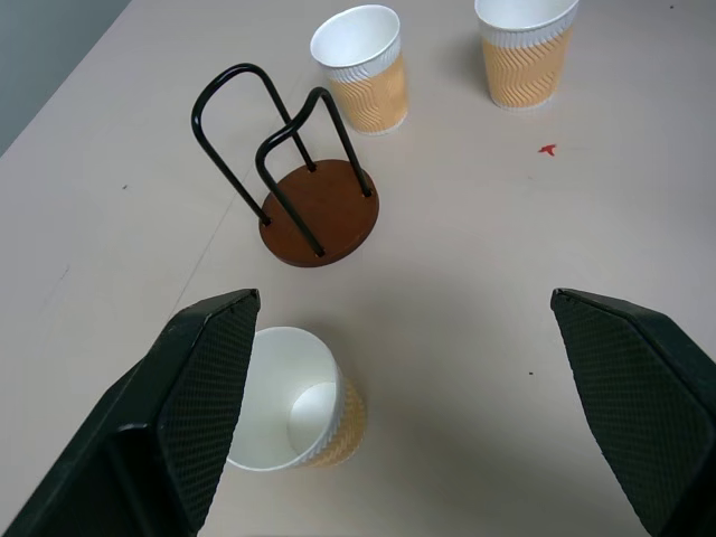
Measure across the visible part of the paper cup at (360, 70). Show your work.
Physical span ≈ 6.5 cm
Endpoints: (326, 75), (403, 66)
Apparent span = √((403 - 326)² + (75 - 66)²) = 78 px
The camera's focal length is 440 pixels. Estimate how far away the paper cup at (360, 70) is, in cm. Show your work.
Distance from the camera = focal length · physical span / apparent span = 440 · 6.5 / 78 = 36.7 cm
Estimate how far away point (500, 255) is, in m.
0.315
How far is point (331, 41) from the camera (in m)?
0.369
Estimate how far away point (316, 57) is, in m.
0.345
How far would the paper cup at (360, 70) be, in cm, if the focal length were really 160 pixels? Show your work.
Distance from the camera = focal length · physical span / apparent span = 160 · 6.5 / 78 = 13.3 cm
